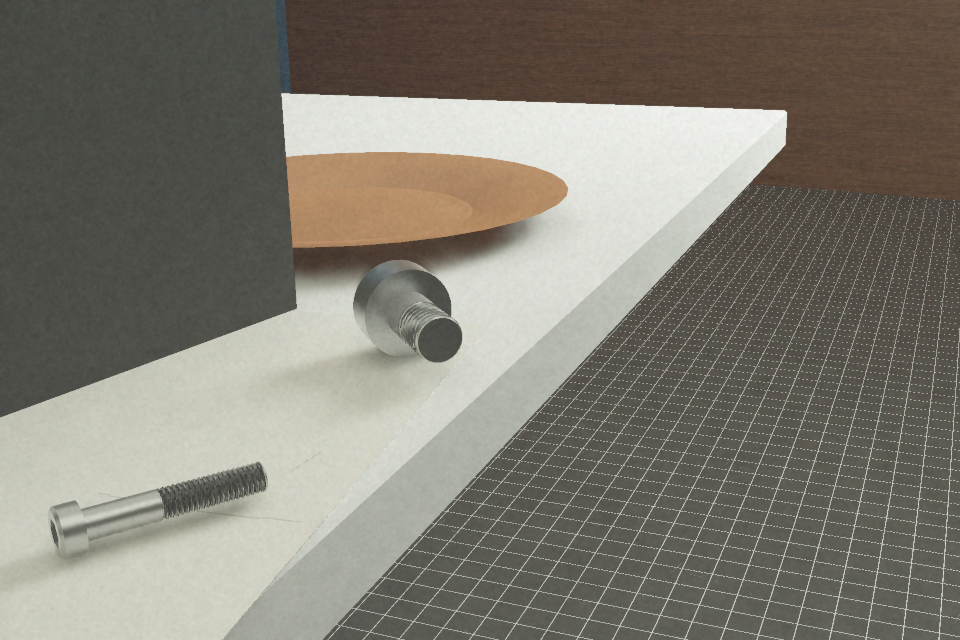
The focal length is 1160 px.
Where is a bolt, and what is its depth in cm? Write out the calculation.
Position in the image: (148, 507)
Edges: (50, 534), (266, 473)
Apparent size = sqrt((266 - 50)^2 + (534 - 473)^2) = 224 px
Real size: about 5.1 cm
Distance = focal length * real size / apparent size = 1160 * 5.1 / 224 = 26.4 cm
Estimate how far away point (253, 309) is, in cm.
42.6
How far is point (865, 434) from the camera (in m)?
1.828
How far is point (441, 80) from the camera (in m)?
4.111
